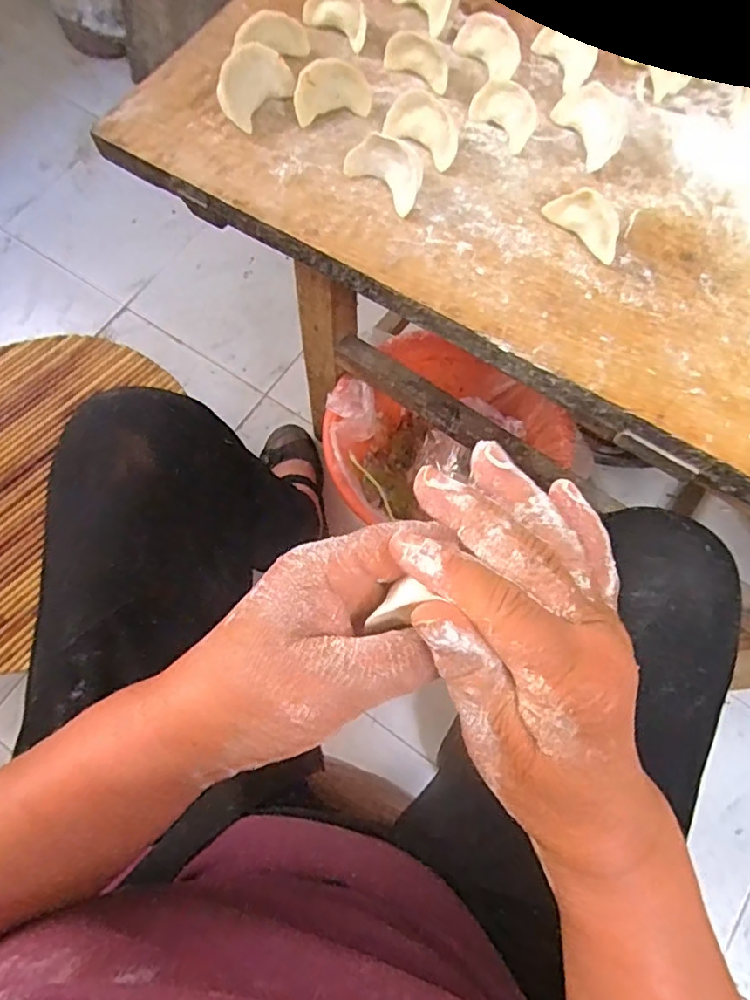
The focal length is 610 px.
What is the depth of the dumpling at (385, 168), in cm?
42.5
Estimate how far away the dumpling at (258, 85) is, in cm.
45.2
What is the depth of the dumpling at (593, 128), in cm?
44.5
